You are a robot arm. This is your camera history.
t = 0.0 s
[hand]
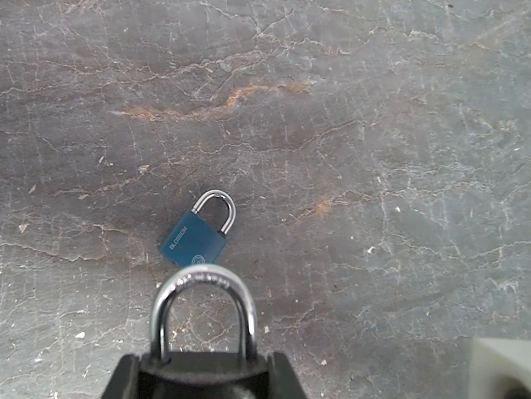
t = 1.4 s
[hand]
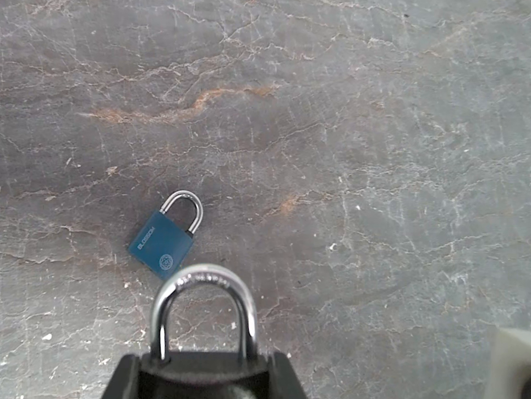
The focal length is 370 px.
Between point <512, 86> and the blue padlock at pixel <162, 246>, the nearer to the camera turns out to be the blue padlock at pixel <162, 246>.
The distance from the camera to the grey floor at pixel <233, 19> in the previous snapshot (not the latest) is 12.3 inches.
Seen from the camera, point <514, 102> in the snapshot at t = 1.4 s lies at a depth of 20.8 inches.
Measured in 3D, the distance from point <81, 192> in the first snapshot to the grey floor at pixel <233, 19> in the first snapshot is 7.5 inches.
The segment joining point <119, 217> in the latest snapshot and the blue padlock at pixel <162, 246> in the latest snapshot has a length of 1.5 inches.
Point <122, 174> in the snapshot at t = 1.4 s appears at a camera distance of 10.4 inches.
